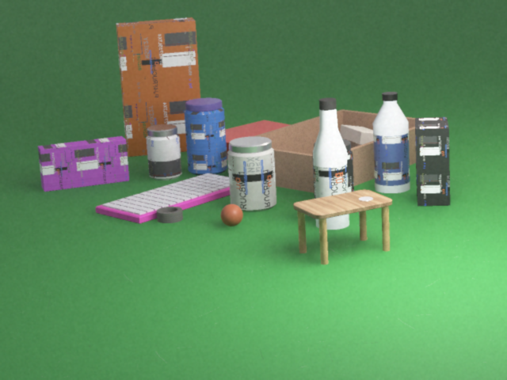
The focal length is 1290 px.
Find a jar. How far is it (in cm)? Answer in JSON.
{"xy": [252, 173], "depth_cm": 242.2}
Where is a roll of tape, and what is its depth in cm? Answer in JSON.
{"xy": [169, 214], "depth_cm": 240.2}
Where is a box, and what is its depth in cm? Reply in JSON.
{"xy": [156, 77], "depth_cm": 290.6}
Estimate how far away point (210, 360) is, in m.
1.76
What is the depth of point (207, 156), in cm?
271.8
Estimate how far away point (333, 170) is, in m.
2.28
